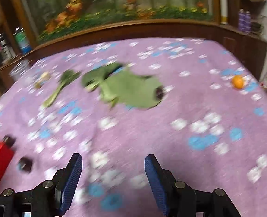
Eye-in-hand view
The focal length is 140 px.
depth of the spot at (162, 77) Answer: 32.3cm.
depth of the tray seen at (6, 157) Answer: 17.8cm.
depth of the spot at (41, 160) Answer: 18.8cm.
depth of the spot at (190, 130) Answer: 20.9cm.
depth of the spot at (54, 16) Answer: 98.8cm.
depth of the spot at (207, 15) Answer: 94.9cm.
